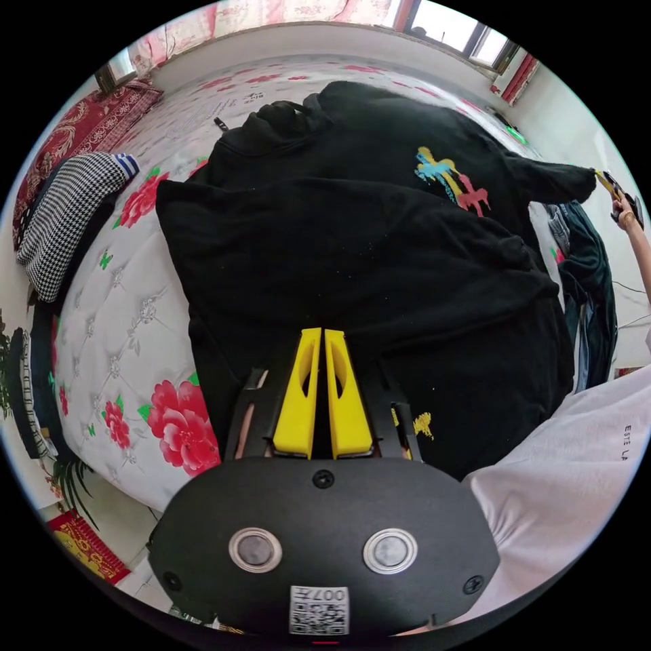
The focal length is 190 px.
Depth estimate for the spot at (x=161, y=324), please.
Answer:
20.2 cm
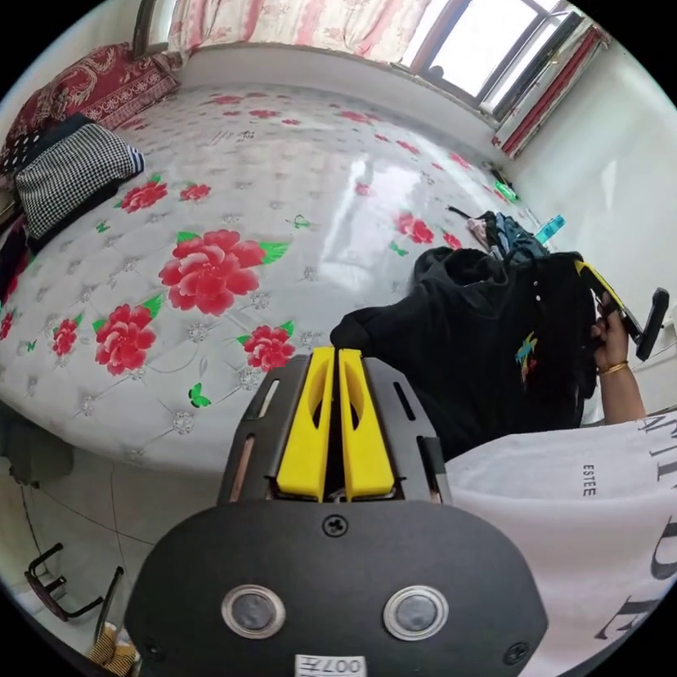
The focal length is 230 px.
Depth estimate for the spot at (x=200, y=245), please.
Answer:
44.3 cm
